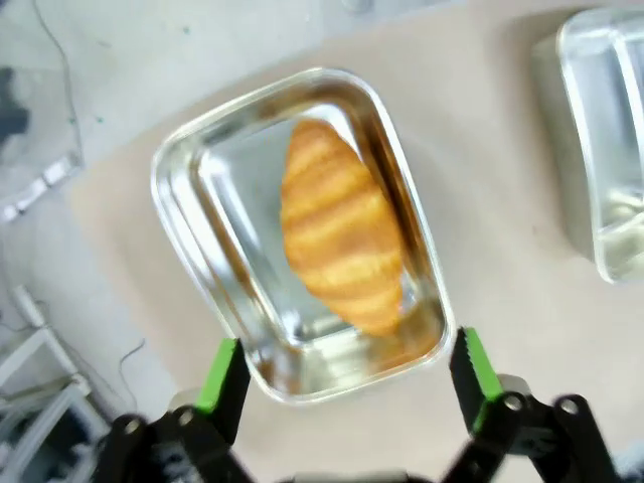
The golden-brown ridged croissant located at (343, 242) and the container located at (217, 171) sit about 3.9 in from each other.
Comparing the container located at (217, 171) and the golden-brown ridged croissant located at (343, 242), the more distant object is the container.
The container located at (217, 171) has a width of 5.0 in.
